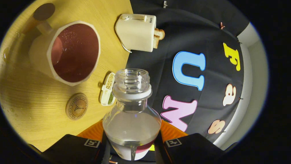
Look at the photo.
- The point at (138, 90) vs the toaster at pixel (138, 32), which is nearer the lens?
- the point at (138, 90)
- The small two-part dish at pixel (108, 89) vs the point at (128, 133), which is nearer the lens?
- the point at (128, 133)
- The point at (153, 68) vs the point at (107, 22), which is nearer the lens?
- the point at (107, 22)
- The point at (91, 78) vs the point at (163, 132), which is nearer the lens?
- the point at (163, 132)
